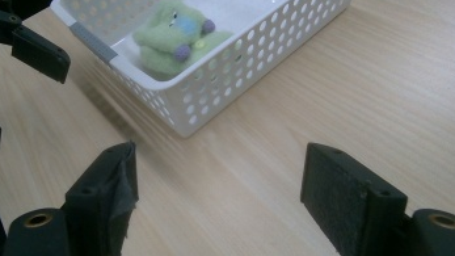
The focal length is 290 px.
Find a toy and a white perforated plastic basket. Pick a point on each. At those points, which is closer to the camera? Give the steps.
Toy: pixel (177, 37), depth ≈ 29.3 cm
White perforated plastic basket: pixel (274, 15), depth ≈ 24.3 cm
Comparison: 24.3 < 29.3
Closer to the camera: white perforated plastic basket
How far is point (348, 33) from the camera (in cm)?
32.0
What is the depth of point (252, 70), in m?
0.28
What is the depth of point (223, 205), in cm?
23.8
